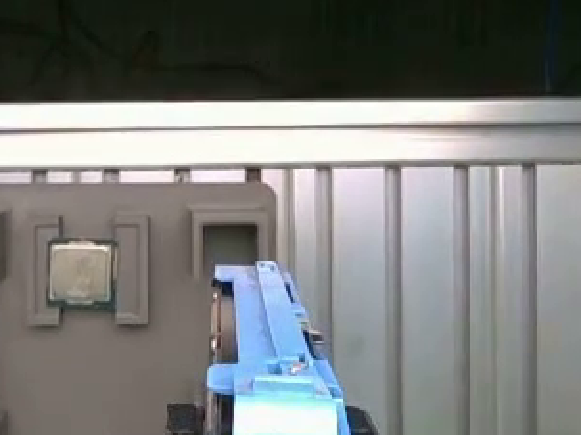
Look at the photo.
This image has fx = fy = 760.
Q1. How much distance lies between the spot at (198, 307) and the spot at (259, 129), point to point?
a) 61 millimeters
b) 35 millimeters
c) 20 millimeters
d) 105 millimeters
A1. d

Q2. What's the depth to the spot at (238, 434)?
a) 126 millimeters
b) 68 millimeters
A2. a

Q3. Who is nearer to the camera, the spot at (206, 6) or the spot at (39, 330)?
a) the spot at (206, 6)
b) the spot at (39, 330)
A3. b

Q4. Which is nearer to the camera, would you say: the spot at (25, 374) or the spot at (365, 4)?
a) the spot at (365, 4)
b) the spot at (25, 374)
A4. b

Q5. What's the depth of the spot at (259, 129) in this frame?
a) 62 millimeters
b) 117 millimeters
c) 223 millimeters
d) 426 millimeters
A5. d

